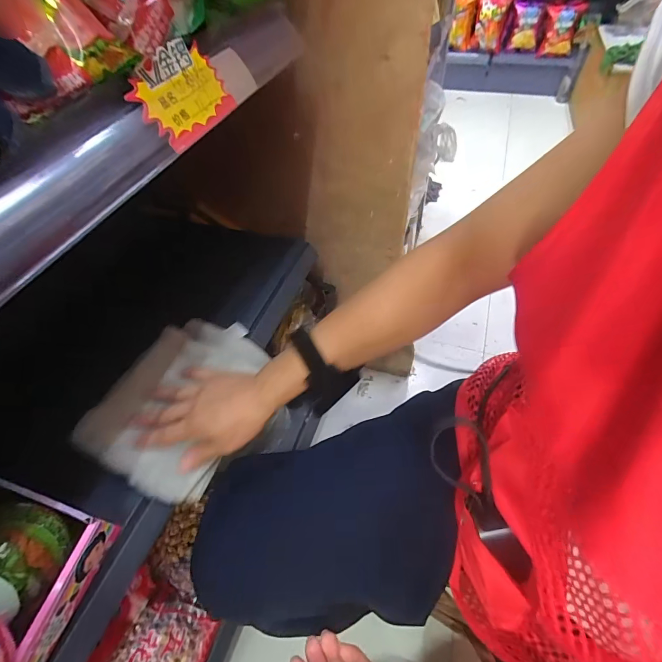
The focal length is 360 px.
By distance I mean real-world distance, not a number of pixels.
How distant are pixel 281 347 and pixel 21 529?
0.426 metres

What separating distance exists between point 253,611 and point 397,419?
244mm

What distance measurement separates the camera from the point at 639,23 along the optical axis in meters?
1.677

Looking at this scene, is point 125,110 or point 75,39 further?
point 125,110

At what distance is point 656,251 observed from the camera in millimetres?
167

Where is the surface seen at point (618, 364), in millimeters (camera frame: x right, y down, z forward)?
(145, 17, 182)

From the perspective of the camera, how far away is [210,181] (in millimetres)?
587

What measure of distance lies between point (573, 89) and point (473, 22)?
0.719 m

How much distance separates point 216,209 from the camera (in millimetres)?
633

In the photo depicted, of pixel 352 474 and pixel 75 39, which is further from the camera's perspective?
pixel 352 474

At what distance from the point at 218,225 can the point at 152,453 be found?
1.440 feet

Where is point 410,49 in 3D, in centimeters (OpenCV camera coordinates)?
(9.2, -32.5, 41.6)

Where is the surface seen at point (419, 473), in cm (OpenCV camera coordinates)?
(8.6, 13.9, 35.2)

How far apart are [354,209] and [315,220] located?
8.2 centimetres

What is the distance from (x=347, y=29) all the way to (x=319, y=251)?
350 millimetres

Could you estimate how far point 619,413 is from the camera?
0.585ft

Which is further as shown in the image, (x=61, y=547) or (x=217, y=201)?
(x=217, y=201)

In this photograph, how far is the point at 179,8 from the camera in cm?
27.1

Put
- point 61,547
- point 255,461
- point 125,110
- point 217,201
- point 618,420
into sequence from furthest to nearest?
point 217,201 → point 255,461 → point 61,547 → point 125,110 → point 618,420

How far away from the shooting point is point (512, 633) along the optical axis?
31.7 centimetres

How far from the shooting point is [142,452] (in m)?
0.370

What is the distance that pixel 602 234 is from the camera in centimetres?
18.6

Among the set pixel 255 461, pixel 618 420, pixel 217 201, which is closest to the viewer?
pixel 618 420
